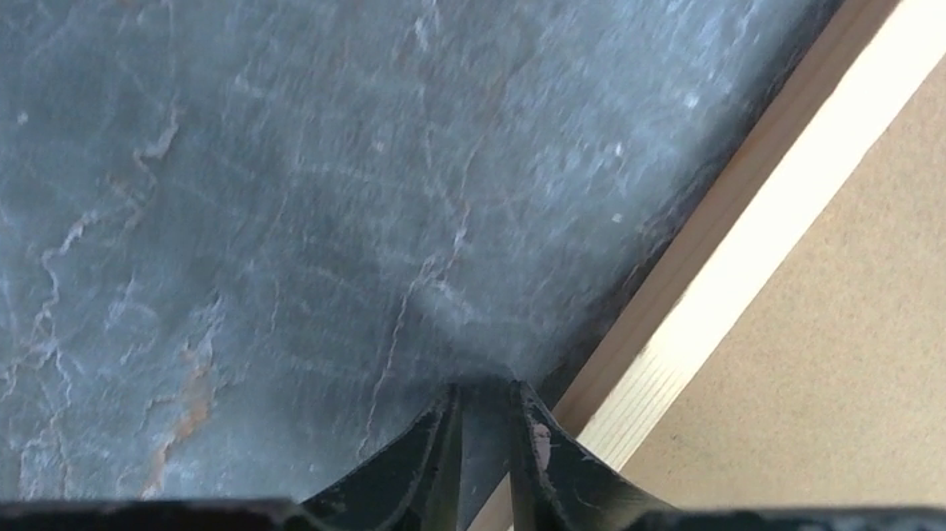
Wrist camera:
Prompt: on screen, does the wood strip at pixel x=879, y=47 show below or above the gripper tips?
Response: above

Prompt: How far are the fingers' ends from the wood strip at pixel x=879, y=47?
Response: 0.115 meters

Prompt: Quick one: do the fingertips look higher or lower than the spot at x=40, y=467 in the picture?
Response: higher

